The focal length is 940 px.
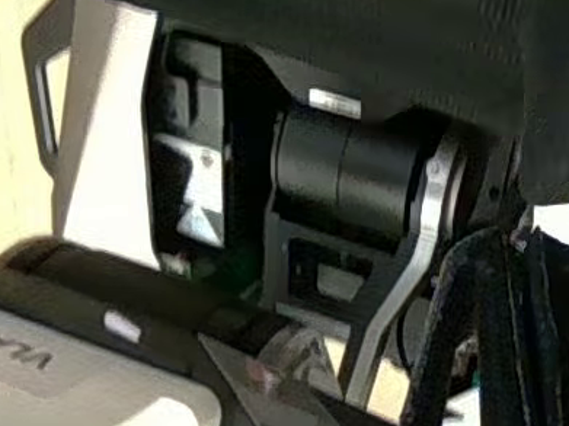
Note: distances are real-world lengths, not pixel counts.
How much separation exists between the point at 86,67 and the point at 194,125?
0.097 m

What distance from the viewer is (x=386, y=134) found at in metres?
0.747

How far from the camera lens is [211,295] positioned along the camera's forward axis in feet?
1.713

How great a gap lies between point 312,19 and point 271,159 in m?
0.525

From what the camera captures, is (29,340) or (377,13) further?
(29,340)

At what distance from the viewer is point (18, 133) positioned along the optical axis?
50.43 inches

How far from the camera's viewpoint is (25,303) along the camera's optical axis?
44.1 centimetres

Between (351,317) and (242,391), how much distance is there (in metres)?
0.407

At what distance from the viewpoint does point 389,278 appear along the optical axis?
77.9cm

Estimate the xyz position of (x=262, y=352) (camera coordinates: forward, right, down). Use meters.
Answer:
(0.478, -0.010, 0.071)

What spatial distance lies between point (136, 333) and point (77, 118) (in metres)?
0.461

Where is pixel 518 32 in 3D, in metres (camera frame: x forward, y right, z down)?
(0.232, 0.059, -0.045)

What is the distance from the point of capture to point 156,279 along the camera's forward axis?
0.524 m

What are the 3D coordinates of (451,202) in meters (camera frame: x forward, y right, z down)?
(0.745, 0.135, -0.008)

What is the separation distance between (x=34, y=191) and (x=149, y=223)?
0.509 m

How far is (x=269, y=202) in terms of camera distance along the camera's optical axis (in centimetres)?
81.6

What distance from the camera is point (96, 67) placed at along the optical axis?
809 mm

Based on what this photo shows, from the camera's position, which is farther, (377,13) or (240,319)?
(240,319)

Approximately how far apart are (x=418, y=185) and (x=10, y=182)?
0.738m

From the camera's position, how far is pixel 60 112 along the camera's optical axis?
0.886 metres
